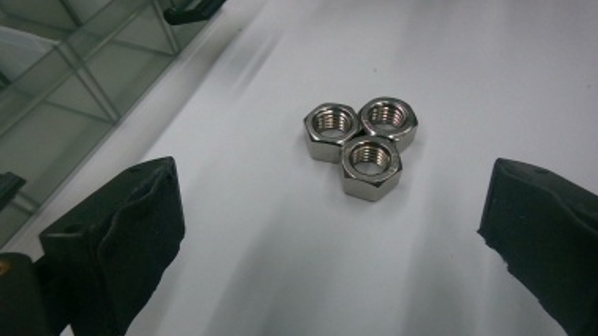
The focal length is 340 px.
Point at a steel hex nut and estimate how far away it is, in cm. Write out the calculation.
Pixel: (388, 120)
Edges: (364, 106), (414, 133)
Size in pixels = sqrt((414 - 364)^2 + (133 - 106)^2) = 57 px
Actual size ≈ 2.2 cm
Distance = focal length * actual size / size in pixels = 340 * 2.2 / 57 = 13.1 cm
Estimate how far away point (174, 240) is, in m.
0.084
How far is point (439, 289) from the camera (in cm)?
10.8
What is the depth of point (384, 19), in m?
0.186
